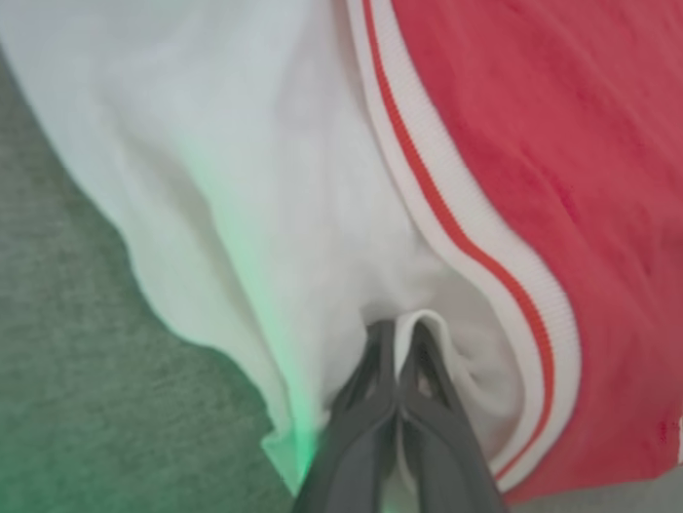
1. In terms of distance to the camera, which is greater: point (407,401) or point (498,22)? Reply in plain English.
Looks like point (498,22).
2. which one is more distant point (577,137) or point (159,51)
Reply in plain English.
Point (577,137) is the more distant one.
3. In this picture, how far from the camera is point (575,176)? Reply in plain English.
I'd estimate 13.0cm.
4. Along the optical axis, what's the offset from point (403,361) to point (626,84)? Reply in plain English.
Around 7.2cm deeper.
